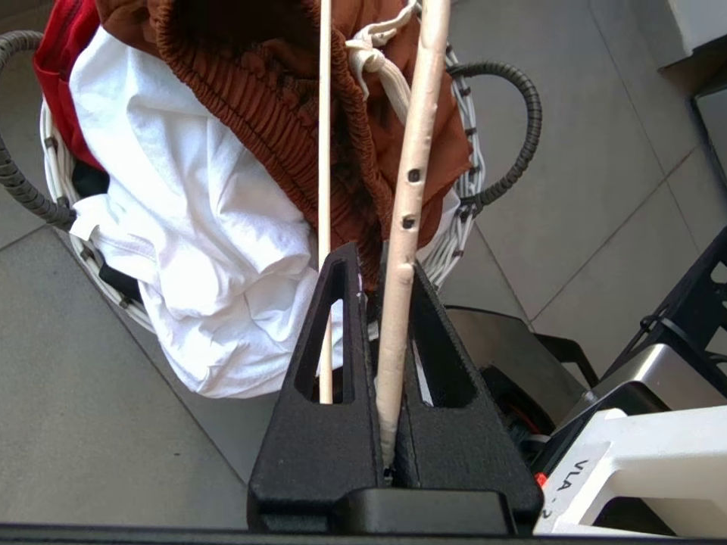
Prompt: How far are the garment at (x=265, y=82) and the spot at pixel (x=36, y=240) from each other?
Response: ~48.5 cm

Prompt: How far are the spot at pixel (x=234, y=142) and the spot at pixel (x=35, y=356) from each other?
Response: ~45.9 cm

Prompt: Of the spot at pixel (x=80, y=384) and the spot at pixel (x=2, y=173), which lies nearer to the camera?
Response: the spot at pixel (x=2, y=173)

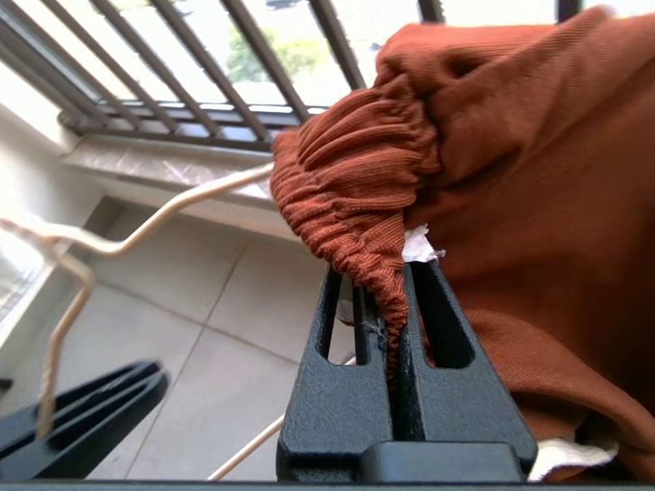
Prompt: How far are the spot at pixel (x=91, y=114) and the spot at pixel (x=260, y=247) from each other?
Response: ~53.1 cm

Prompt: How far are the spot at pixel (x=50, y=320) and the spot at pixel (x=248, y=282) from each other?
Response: ~69.9 cm

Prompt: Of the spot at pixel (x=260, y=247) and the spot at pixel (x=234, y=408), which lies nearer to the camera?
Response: the spot at pixel (x=234, y=408)

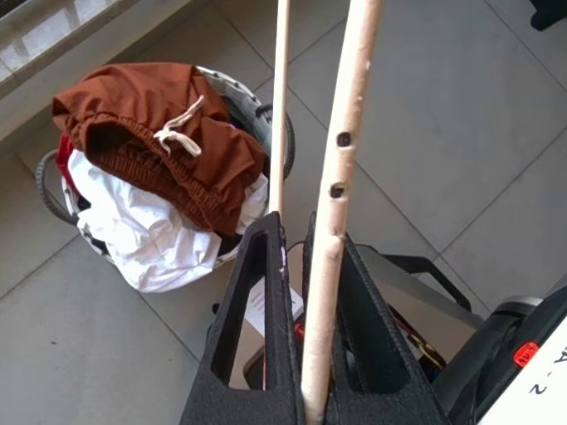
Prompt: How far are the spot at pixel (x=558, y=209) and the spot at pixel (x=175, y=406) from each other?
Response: ~110.2 cm

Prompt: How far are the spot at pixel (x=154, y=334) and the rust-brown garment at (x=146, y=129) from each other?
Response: ~57.4 cm

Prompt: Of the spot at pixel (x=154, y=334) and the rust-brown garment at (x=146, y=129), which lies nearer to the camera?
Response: the rust-brown garment at (x=146, y=129)

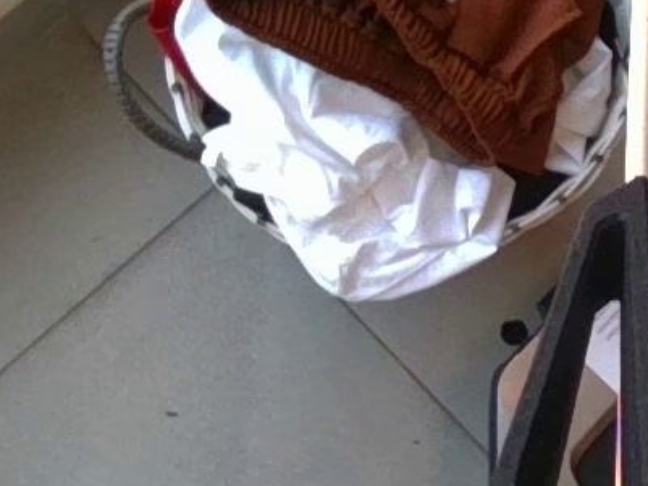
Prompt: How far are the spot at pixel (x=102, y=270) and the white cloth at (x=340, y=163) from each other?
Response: ~46.7 cm

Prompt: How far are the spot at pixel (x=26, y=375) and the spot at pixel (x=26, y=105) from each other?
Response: ~27.9 cm

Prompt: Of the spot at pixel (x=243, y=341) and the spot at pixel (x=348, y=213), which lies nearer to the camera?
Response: the spot at pixel (x=348, y=213)

